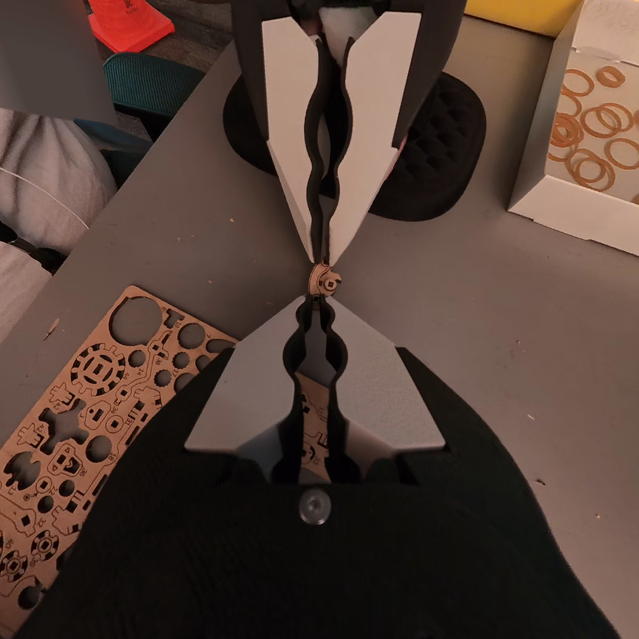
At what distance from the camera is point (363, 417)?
0.071 metres

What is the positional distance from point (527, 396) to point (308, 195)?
0.170m

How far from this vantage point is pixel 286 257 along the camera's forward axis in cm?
18.0

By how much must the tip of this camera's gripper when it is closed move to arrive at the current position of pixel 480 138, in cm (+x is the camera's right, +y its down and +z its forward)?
(11.5, -11.4, 3.6)

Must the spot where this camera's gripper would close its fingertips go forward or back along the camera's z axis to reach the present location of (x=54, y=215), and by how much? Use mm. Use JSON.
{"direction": "forward", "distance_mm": 86}

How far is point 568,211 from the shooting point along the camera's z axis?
0.567ft

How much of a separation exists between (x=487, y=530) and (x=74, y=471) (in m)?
0.190

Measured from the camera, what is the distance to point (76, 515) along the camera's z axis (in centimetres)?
13.6

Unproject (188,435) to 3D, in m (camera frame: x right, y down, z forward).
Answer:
(-0.033, 0.029, 0.067)

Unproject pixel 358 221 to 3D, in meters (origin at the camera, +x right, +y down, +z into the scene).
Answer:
(0.020, -0.050, 0.137)

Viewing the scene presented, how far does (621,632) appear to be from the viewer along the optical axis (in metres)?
0.130

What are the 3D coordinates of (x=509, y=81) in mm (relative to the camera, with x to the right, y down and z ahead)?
(158, -199, 223)

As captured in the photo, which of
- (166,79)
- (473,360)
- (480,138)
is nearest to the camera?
(473,360)

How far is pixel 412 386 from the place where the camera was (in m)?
0.080

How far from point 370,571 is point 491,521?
2.6 centimetres

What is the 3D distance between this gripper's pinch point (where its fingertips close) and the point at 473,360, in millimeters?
104

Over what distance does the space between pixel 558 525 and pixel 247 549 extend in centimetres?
18.3

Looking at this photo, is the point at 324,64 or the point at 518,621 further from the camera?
the point at 324,64

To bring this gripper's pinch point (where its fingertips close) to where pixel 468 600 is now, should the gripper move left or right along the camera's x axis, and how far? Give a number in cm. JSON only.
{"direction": "right", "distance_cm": 2.4}

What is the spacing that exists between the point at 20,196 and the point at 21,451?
20.7 centimetres

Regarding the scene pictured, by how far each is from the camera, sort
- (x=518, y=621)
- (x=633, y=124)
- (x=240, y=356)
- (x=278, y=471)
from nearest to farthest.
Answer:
(x=518, y=621), (x=240, y=356), (x=278, y=471), (x=633, y=124)

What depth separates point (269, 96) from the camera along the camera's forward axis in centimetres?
12.0

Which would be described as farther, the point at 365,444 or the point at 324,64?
the point at 324,64

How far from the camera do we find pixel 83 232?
0.262 m

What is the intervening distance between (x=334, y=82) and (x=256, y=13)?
0.071m

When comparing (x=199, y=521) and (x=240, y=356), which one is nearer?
(x=199, y=521)

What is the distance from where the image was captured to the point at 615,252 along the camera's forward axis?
0.605ft
